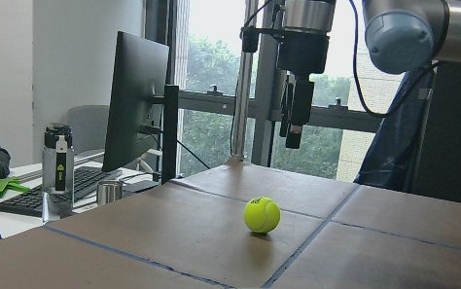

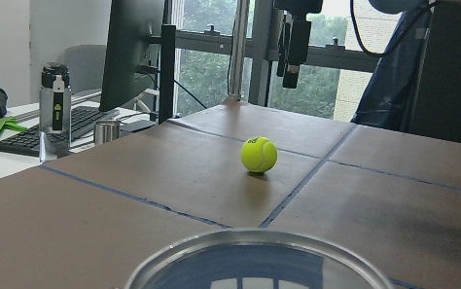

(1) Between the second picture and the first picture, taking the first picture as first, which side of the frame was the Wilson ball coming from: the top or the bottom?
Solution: the bottom
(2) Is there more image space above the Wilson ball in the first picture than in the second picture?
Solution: yes
